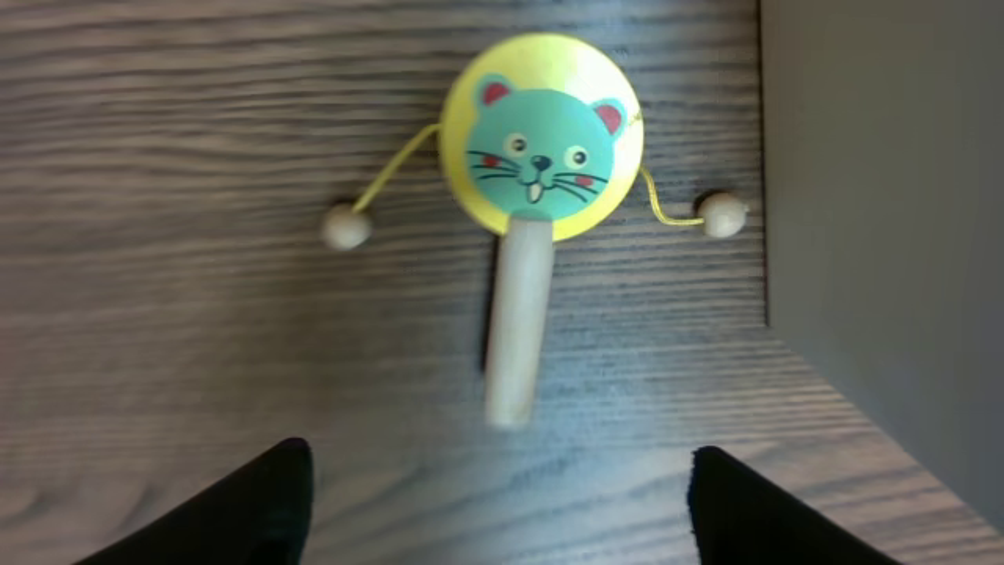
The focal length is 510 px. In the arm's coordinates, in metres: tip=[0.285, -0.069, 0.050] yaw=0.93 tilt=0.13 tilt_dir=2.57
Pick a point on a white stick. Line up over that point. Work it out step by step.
White stick: pixel (524, 266)
Going straight down, the gripper lands at: (503, 355)
Gap right in the picture ≈ 0.006 m
Gap up in the picture ≈ 0.024 m
Picture right, in the arm's axes = (cos(yaw), sin(yaw)) = (cos(0.93), sin(0.93)) = (0.598, 0.802)
Picture up, in the arm's axes = (-sin(yaw), cos(yaw)) = (-0.802, 0.598)
Move = gap right × picture right + gap up × picture up = 0.006 × (0.598, 0.802) + 0.024 × (-0.802, 0.598) = (-0.016, 0.019) m
Target = tip + move = (0.285, -0.069) + (-0.016, 0.019) = (0.269, -0.050) m
Length of the move = √((-0.016)² + 0.019²) = 0.025 m
Lined up before moving (within 0.02 m)? 0.025 ≥ 0.02, so no
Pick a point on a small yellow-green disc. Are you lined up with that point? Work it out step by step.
Small yellow-green disc: pixel (542, 135)
Going straight down, the gripper lands at: (503, 355)
Gap right in the picture ≈ 0.009 m
Gap up in the picture ≈ 0.057 m
Picture right, in the arm's axes = (cos(yaw), sin(yaw)) = (cos(0.93), sin(0.93)) = (0.598, 0.802)
Picture up, in the arm's axes = (-sin(yaw), cos(yaw)) = (-0.802, 0.598)
Move = gap right × picture right + gap up × picture up = 0.009 × (0.598, 0.802) + 0.057 × (-0.802, 0.598) = (-0.040, 0.041) m
Target = tip + move = (0.285, -0.069) + (-0.040, 0.041) = (0.245, -0.028) m
Length of the move = √((-0.040)² + 0.041²) = 0.057 m
Lined up (within 0.02 m)? 0.057 ≥ 0.02, so no
